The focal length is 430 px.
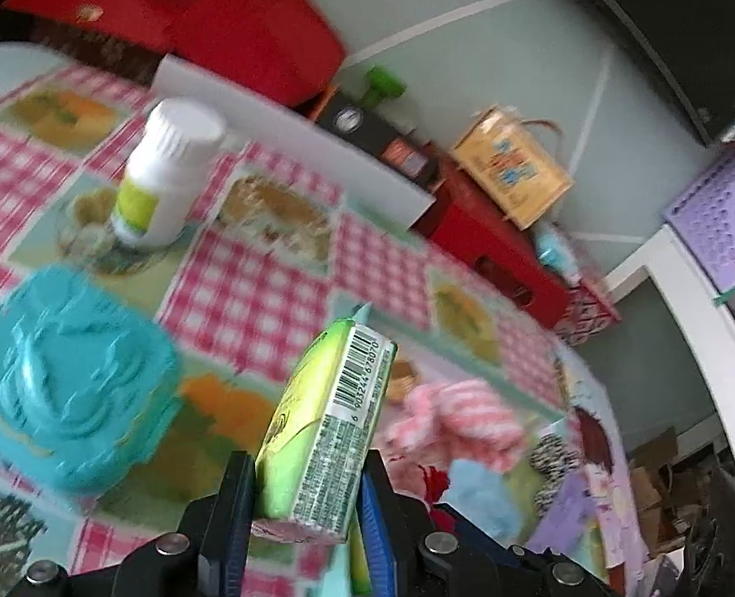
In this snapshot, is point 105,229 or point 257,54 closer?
point 105,229

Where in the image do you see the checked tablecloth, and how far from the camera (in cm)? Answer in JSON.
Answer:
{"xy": [247, 293], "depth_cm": 31.3}

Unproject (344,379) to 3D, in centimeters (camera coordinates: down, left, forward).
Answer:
(2.1, 0.6, 11.2)

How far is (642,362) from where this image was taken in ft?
4.007

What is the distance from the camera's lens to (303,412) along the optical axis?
10.9 cm

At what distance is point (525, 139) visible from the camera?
0.683m

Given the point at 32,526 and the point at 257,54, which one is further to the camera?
the point at 257,54

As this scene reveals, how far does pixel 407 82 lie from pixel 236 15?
0.403 meters

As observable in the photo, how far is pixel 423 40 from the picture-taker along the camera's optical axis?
0.688 m

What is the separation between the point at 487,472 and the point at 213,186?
330 millimetres

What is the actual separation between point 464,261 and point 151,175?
1.691ft

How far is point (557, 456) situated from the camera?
1.246 ft

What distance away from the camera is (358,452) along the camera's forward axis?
0.344 feet

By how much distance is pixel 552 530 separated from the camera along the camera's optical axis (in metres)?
0.318

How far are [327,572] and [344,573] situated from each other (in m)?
0.025

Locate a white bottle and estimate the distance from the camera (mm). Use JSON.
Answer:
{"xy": [170, 175], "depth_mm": 240}

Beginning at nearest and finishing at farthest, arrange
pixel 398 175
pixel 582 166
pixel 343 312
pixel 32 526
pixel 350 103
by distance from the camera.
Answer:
pixel 32 526 → pixel 343 312 → pixel 350 103 → pixel 398 175 → pixel 582 166

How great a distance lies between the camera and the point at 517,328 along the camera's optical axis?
576mm

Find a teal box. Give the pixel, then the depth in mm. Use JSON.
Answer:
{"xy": [61, 377], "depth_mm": 116}

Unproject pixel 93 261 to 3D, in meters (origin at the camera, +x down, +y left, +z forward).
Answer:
(-0.031, 0.182, 0.246)

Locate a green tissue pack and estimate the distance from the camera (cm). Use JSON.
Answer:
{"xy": [327, 426], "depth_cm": 10.4}
